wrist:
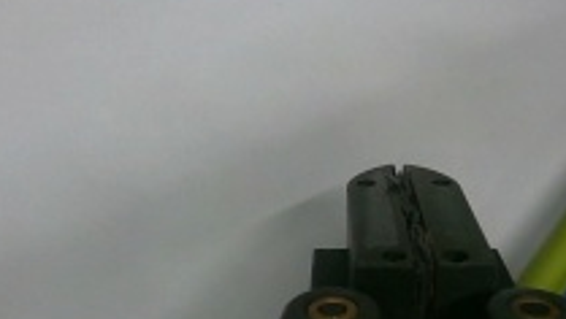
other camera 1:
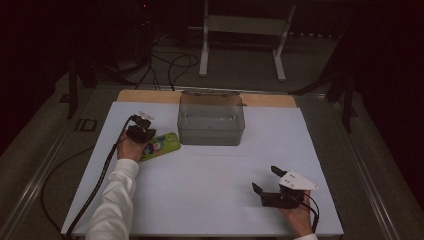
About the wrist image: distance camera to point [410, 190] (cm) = 9.4
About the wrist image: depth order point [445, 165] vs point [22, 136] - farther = point [22, 136]
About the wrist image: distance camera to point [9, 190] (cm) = 13.6
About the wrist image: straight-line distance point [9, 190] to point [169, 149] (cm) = 3.6
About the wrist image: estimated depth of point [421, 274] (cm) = 7.5
